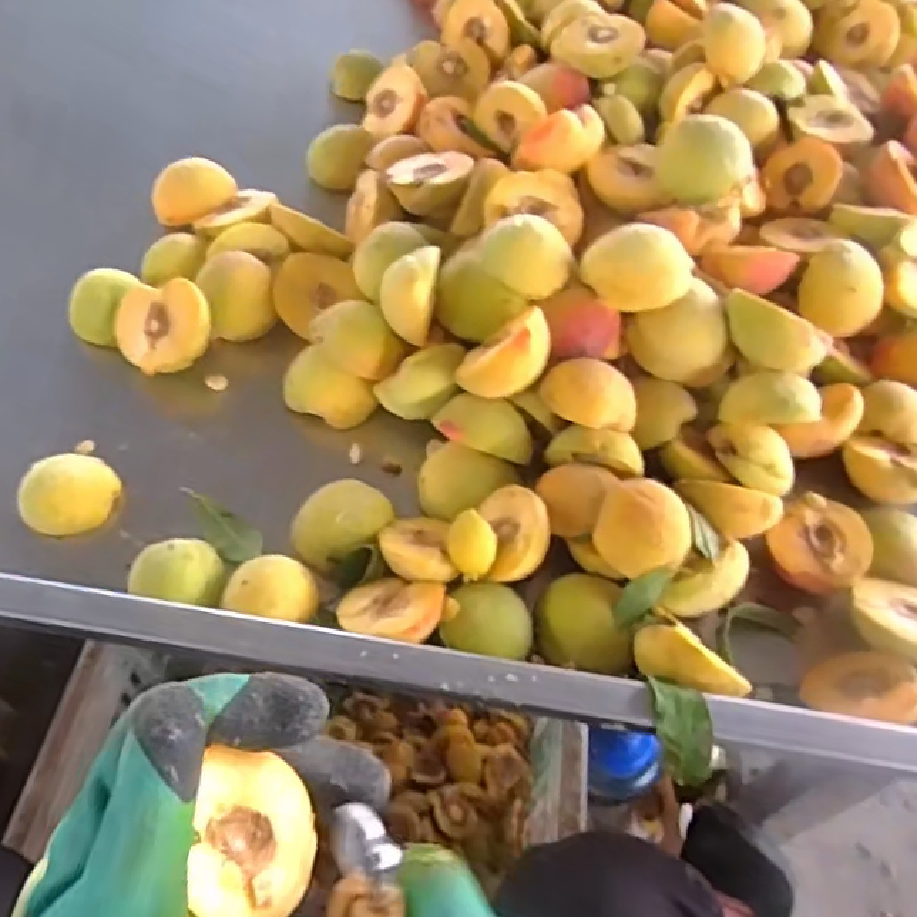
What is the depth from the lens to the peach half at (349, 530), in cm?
50.7
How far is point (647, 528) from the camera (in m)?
0.45
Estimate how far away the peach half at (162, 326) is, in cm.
57.5
